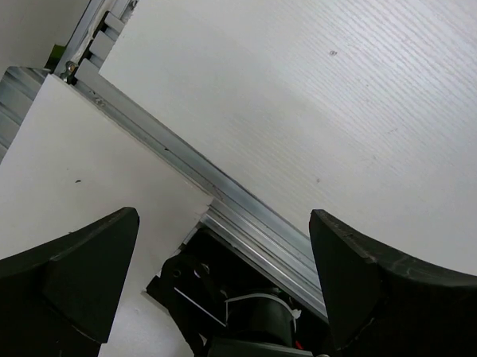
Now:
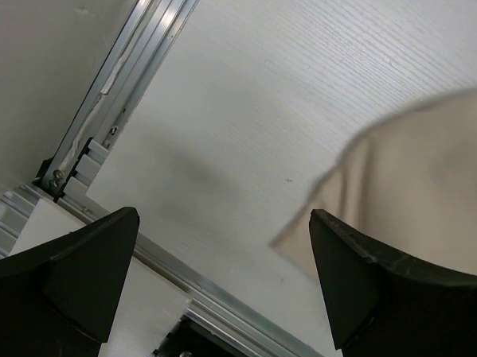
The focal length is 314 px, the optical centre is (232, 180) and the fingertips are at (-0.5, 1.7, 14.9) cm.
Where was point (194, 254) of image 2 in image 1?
[219, 149]
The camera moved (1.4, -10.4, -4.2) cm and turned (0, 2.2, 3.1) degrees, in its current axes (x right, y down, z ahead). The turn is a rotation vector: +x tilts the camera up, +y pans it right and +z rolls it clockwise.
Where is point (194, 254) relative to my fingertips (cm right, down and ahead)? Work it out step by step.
In image 1: (219, 149)
Lens distortion: small
Without the rotation = (219, 149) rotated by (0, -2.2, -3.1) degrees = (205, 150)
Disparity in y = 150 - 254 = -104 px
Pixels from centre = 150 - 180 = -30 px
Depth = (focal length * move down - pixels from centre * move ahead) / disparity = (314 * (-10.4) - (-30) * (-4.2)) / (-104) = (-3265.6 - 126) / (-104) = -3391.6 / (-104) = 32.6 cm
Right of the camera = (x - centre x) * depth / focal length = (194 - 232) * 32.6 / 314 = -3.9 cm
Down from the camera = (y - centre y) * depth / focal length = (254 - 180) * 32.6 / 314 = 7.7 cm
From the fingertips = (right, down, depth) - fingertips = (-3.9, 7.7, 32.6) - (-0.5, 1.7, 14.9) = (-3.4, 6.0, 17.7) cm
Between the fingers? no
